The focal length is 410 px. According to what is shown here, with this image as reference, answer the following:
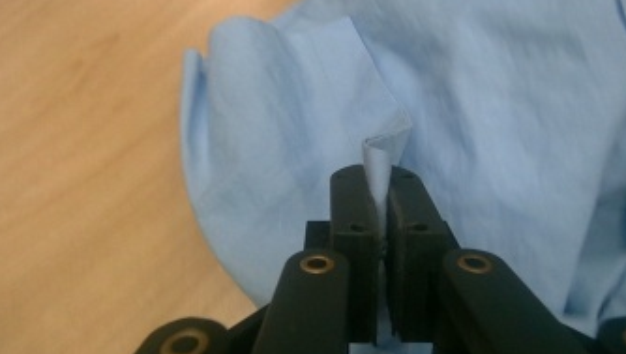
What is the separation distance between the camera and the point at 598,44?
5.07 inches

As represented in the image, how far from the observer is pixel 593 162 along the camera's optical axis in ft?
0.38

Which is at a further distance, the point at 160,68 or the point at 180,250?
the point at 160,68

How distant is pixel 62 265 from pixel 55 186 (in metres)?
0.04

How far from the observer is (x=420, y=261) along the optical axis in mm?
77

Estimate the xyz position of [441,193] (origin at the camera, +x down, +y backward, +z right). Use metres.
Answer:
(0.006, -0.137, 0.044)

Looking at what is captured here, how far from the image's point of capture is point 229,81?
0.15m

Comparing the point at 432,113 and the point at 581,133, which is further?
the point at 432,113

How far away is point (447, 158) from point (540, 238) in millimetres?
41

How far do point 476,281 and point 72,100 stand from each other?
23.3cm

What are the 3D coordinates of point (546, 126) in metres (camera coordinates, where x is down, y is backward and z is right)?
(-0.016, -0.127, 0.075)

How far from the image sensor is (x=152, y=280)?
0.573 ft

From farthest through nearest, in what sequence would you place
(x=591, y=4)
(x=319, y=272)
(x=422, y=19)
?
(x=422, y=19) → (x=591, y=4) → (x=319, y=272)

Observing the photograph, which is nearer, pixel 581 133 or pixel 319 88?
pixel 581 133

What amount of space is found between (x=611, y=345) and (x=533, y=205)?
0.07 meters

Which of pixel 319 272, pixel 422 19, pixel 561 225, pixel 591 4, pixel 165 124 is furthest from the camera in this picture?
pixel 165 124

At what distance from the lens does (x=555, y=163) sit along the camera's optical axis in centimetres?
12.0

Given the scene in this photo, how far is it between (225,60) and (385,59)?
67mm

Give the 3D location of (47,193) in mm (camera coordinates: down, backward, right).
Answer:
(8, -201, -129)

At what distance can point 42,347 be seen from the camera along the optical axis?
16.9cm

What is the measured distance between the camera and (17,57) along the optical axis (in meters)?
0.25

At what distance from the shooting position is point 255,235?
123mm
